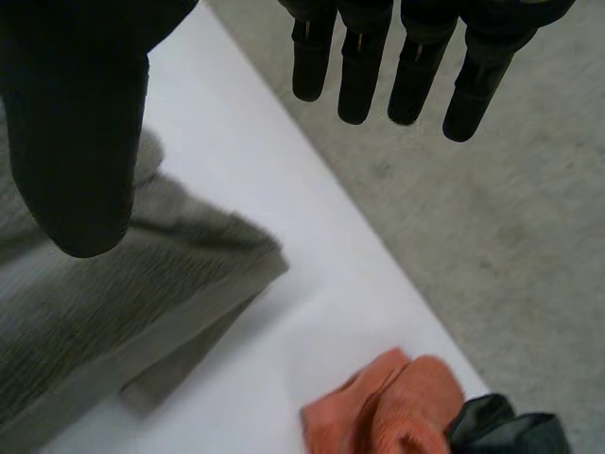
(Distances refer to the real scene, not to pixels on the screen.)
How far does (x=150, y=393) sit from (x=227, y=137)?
30.6 cm

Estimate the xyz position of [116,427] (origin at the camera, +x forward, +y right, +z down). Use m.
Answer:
(0.186, -0.092, 0.103)

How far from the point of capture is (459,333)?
1.853ft

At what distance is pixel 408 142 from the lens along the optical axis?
21.79 inches

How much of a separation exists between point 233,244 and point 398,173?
0.382m

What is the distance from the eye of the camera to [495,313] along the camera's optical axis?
536 mm

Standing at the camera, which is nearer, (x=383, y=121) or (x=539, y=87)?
(x=539, y=87)

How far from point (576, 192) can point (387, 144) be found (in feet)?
0.830

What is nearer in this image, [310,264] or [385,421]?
[385,421]

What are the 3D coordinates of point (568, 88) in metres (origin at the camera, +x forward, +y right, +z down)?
(0.453, 0.331, -0.166)

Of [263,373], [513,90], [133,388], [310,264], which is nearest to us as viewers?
[133,388]

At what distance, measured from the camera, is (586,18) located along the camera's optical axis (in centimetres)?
43.4

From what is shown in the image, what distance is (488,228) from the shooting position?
1.713 ft

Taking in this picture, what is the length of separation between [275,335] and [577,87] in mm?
465

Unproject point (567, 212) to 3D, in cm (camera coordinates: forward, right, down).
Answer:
(47.5, 34.6, -1.5)

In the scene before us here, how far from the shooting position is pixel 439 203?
547 millimetres

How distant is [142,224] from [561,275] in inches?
20.55

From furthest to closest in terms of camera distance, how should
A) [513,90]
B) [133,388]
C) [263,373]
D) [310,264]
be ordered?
[513,90] → [310,264] → [263,373] → [133,388]

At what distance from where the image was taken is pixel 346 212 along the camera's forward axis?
564mm

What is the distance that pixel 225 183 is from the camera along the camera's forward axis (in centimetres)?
38.2

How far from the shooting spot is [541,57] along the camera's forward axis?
461 mm

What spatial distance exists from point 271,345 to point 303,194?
24.8 cm

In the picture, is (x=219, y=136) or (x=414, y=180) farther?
(x=414, y=180)
